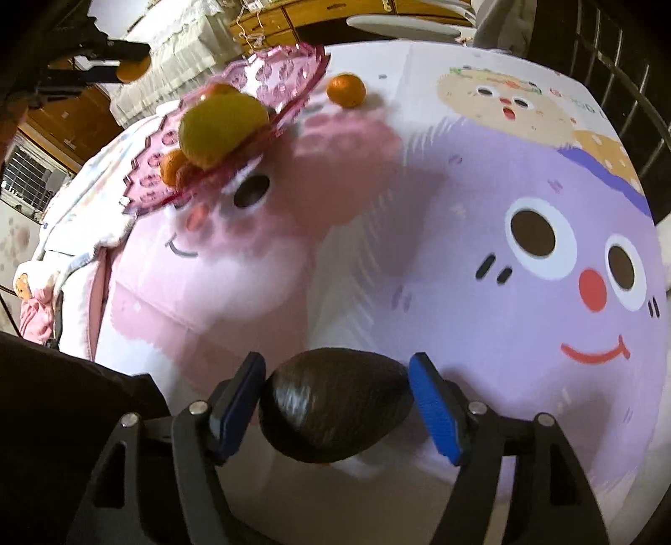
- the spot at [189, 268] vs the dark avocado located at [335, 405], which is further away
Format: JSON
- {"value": "spot at [189, 268]"}
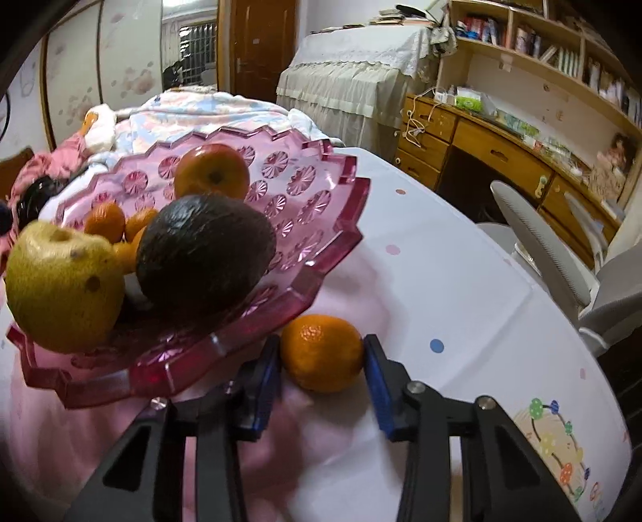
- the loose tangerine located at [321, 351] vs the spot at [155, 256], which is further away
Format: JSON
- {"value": "loose tangerine located at [321, 351]"}
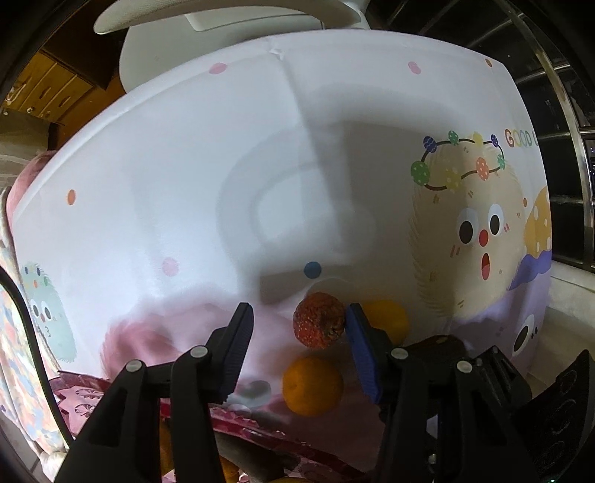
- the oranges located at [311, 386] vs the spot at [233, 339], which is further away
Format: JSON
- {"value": "oranges located at [311, 386]"}
